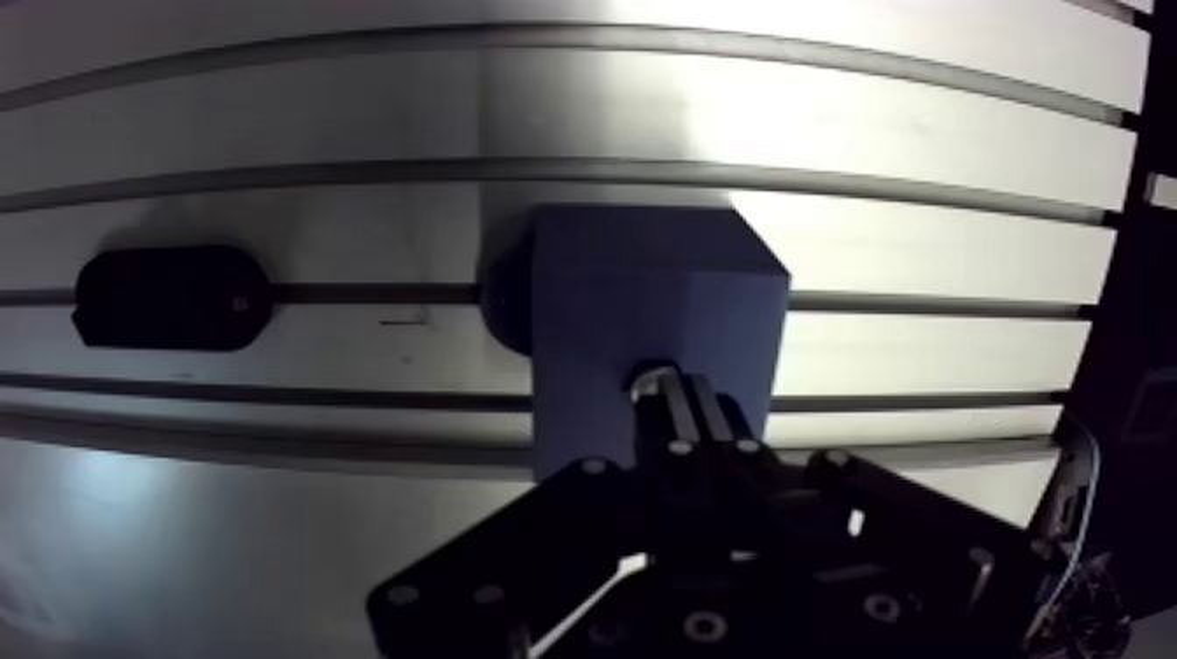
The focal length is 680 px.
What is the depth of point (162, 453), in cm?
29.0
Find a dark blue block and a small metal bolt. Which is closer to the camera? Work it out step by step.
Dark blue block: pixel (659, 279), depth ≈ 18.6 cm
Small metal bolt: pixel (401, 596), depth ≈ 9.4 cm
Comparison: 9.4 < 18.6
Answer: small metal bolt
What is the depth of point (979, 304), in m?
0.271
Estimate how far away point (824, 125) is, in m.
0.232
